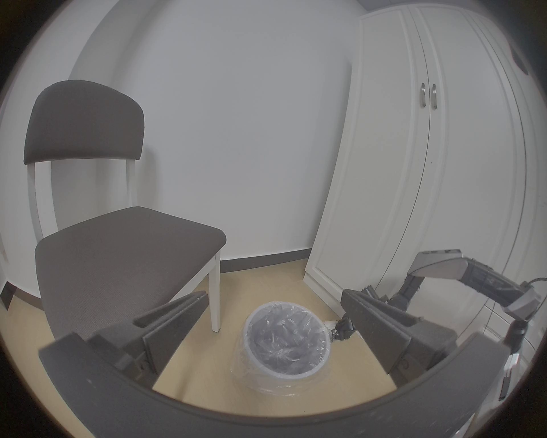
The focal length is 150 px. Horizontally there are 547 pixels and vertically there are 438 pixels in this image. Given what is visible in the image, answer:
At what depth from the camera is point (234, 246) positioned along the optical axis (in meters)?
0.785

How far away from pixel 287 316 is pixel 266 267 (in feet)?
1.803

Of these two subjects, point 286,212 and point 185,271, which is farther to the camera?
point 286,212

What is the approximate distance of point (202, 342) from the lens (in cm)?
40.7

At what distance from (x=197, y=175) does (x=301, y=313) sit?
2.138 ft

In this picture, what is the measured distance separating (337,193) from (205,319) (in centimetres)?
81.1

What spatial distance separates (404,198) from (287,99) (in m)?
0.694

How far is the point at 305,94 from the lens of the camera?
0.650 m

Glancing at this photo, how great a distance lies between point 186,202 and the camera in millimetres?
581

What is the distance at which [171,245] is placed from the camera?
253 millimetres

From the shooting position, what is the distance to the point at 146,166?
447mm

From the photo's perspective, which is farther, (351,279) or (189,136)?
(351,279)

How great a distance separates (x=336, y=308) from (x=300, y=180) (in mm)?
737

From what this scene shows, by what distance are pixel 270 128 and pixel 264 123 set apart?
1.43 inches

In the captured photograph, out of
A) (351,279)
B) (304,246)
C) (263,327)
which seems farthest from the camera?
(304,246)

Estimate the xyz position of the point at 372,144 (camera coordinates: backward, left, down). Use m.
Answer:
(-0.498, -0.409, -0.307)

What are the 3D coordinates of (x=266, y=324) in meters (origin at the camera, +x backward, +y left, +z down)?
(-0.396, 0.023, 0.326)

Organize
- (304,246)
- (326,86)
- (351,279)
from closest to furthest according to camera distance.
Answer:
(351,279) < (326,86) < (304,246)

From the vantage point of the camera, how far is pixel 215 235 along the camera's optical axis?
34.4 centimetres

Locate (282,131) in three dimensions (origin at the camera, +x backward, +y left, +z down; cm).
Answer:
(-68.0, -4.4, -44.1)

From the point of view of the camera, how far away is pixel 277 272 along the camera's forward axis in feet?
3.066

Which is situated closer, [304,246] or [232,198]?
[232,198]

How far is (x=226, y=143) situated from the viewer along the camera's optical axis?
22.69 inches
